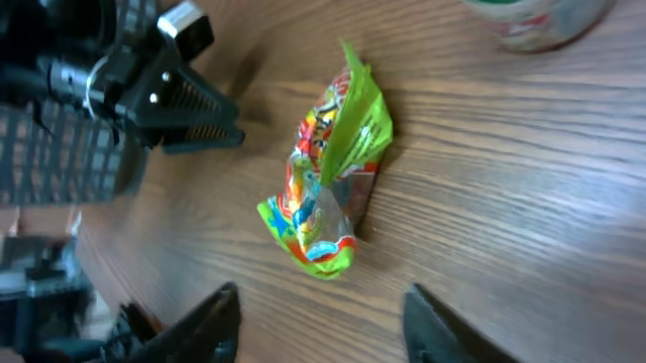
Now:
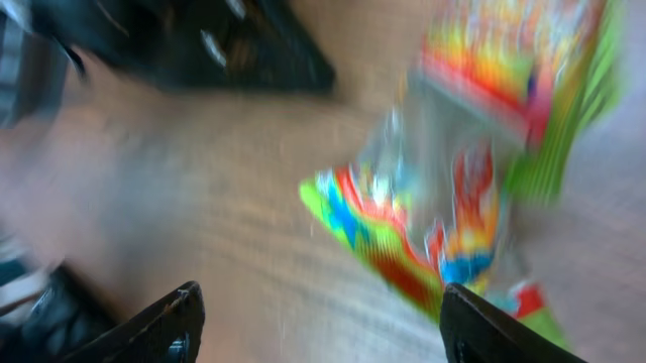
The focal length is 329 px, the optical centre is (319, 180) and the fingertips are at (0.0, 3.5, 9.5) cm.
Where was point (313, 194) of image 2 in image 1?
[265, 209]
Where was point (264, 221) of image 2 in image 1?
[252, 242]
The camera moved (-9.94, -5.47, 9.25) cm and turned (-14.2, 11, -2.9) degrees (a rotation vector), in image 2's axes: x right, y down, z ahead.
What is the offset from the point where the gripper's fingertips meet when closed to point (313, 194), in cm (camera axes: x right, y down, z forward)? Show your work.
In image 1: (265, 209)
Lens distortion: small
With the camera's turn undone = (265, 209) rotated by (14.2, -11, 2.9) degrees = (197, 121)
Shift in x = 197 - 313 = -116 px
Pixels from centre = 197 - 319 = -122 px
Depth = (focal length * move right - pixels from centre * move ahead) / shift = (329 * (-9.94) - (-122) * 9.25) / (-116) = (-3270.26 - (-1128.5)) / (-116) = -2141.76 / (-116) = 18.5 cm
Right of the camera = (x - centre x) * depth / focal length = (313 - 319) * 18.5 / 329 = -0.3 cm
Down from the camera = (y - centre y) * depth / focal length = (194 - 180) * 18.5 / 329 = 0.8 cm
From the fingertips = (right, down, depth) - fingertips = (-0.3, 0.8, 18.5) - (0.0, 3.5, 9.5) = (-0.3, -2.7, 9.0) cm
Between the fingers? no
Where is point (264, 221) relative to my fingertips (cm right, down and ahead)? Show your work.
In image 1: (252, 242)
Lens distortion: small
With the camera's turn undone = (252, 242) rotated by (14.2, -11, 2.9) degrees = (183, 155)
Shift in x = 183 - 264 = -81 px
Pixels from centre = 183 - 319 = -136 px
Depth = (focal length * move right - pixels from centre * move ahead) / shift = (329 * (-9.94) - (-136) * 9.25) / (-81) = (-3270.26 - (-1258)) / (-81) = -2012.26 / (-81) = 24.8 cm
Right of the camera = (x - centre x) * depth / focal length = (264 - 319) * 24.8 / 329 = -4.1 cm
Down from the camera = (y - centre y) * depth / focal length = (221 - 180) * 24.8 / 329 = 3.1 cm
From the fingertips = (right, down, depth) - fingertips = (-4.1, 3.1, 24.8) - (0.0, 3.5, 9.5) = (-4.1, -0.4, 15.3) cm
Between the fingers? no
